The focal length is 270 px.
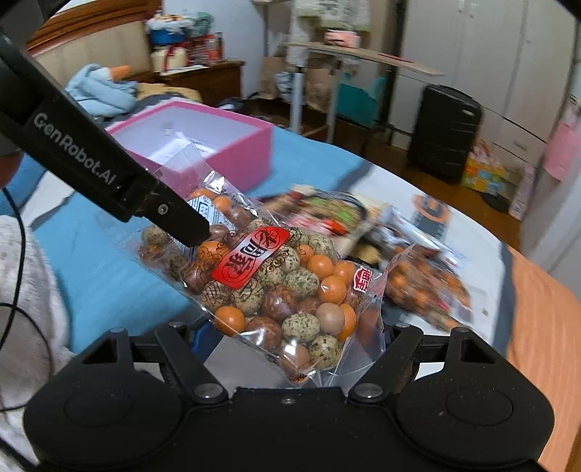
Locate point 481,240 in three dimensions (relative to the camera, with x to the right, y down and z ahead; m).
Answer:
(0.334, -0.021, 0.380)

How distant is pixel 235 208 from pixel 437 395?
13.4 cm

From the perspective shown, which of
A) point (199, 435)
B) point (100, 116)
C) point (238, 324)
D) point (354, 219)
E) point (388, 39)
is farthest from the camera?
point (388, 39)

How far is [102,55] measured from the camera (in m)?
0.73

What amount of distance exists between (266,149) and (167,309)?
0.29 meters

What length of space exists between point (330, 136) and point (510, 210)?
1.11m

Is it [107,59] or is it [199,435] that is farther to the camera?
[107,59]

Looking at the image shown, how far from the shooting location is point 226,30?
116.9 centimetres

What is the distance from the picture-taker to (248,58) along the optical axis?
1.41 metres

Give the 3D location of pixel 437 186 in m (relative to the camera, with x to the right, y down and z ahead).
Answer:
(0.796, -0.351, 1.255)

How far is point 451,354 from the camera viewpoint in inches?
2.63

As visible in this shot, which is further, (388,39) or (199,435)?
(388,39)

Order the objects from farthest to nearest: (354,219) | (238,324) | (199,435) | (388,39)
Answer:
(388,39) → (354,219) → (238,324) → (199,435)

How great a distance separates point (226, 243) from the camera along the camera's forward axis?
12.9 cm

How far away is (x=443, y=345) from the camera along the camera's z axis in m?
0.08

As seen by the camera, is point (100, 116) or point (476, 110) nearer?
point (100, 116)

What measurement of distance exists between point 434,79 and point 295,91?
0.85m

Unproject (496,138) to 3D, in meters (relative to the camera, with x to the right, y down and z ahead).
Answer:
(1.171, -0.638, 1.073)

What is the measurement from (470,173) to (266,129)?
1.36 metres

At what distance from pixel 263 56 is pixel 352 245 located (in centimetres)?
178.9

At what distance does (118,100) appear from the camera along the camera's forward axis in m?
0.70

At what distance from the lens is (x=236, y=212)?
0.15 metres

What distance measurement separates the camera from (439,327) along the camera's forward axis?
0.869 ft
